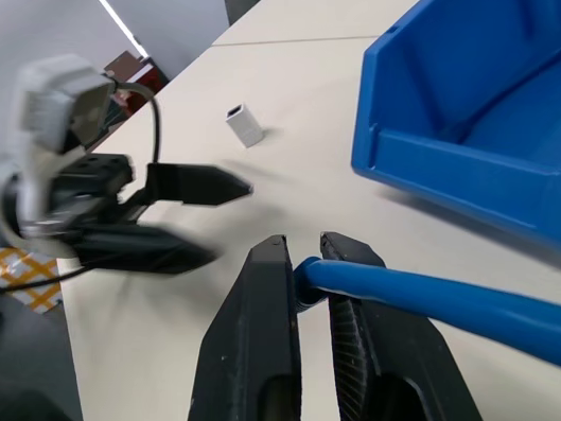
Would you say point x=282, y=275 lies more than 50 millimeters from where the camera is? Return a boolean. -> true
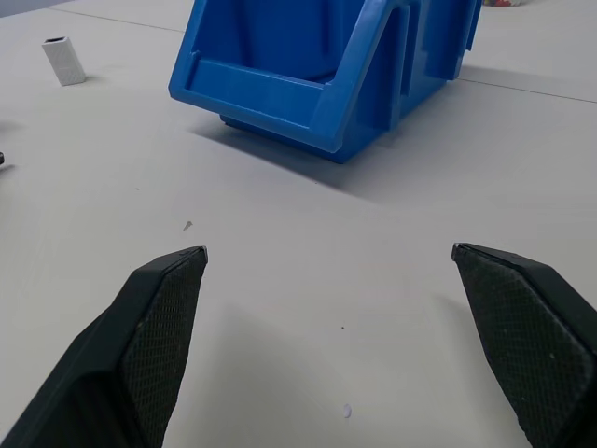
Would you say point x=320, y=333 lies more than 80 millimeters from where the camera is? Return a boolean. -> true
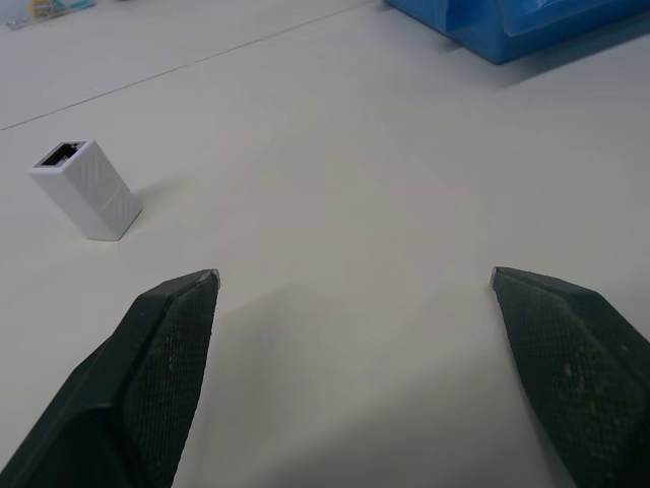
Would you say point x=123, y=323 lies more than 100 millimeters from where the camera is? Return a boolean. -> false
